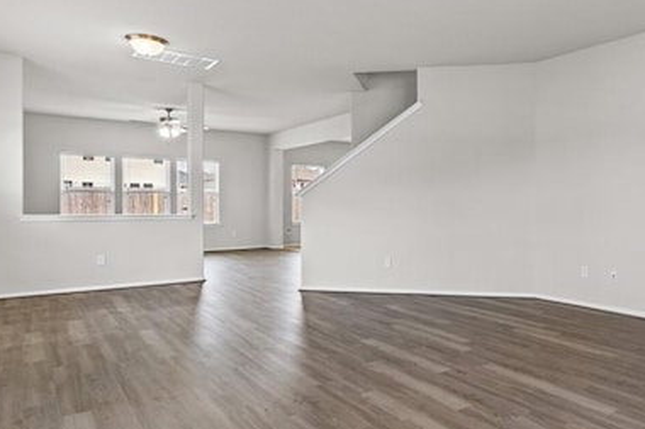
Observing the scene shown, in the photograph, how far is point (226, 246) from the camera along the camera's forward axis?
1115 centimetres

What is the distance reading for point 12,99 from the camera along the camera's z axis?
5846mm

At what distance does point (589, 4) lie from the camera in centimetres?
369

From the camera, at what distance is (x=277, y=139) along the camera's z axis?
1110 centimetres

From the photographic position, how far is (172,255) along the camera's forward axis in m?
6.83

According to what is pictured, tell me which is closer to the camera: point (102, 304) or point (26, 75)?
point (102, 304)

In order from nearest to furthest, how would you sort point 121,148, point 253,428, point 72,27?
point 253,428 < point 72,27 < point 121,148

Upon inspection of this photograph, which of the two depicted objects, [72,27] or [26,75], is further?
[26,75]

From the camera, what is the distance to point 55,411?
104 inches

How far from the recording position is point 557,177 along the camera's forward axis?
504 centimetres

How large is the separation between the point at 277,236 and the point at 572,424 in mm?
9631

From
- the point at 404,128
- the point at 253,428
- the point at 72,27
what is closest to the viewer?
the point at 253,428

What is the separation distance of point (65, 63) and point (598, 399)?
641 centimetres

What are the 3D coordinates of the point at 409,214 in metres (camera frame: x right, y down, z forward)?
(1.08, 0.01, 5.75)

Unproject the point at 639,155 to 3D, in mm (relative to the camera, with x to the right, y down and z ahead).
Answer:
(3040, -570, 4274)

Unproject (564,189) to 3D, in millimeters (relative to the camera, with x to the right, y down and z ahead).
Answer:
(2657, -277, 4976)

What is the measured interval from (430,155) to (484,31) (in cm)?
162

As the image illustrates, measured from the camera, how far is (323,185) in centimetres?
611

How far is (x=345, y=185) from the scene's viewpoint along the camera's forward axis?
603 centimetres

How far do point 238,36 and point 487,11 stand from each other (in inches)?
92.6

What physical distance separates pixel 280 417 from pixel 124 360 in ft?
5.05

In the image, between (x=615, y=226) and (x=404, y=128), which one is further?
(x=404, y=128)

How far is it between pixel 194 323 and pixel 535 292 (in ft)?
12.0
